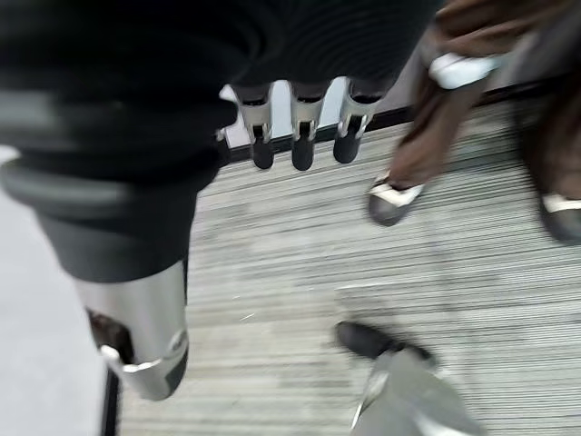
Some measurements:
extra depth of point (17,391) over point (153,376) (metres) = 0.400
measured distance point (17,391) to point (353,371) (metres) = 0.583
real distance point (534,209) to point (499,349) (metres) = 0.253
